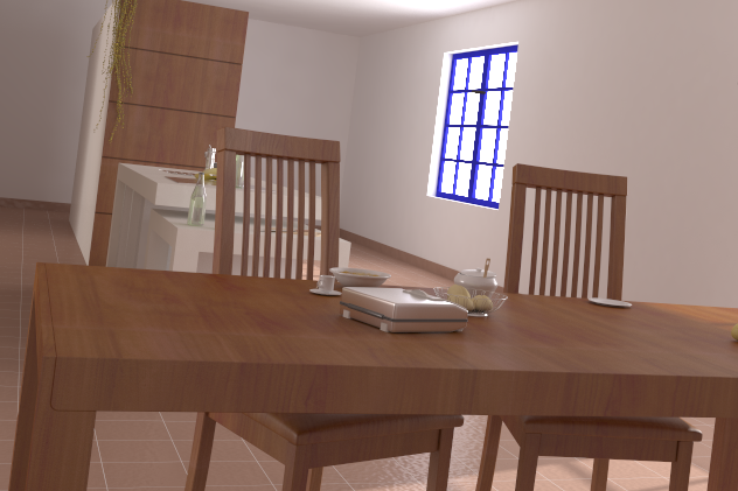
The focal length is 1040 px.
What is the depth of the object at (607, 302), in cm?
255.1
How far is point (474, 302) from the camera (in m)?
2.09
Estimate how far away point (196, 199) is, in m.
4.43
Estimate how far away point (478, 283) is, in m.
2.21
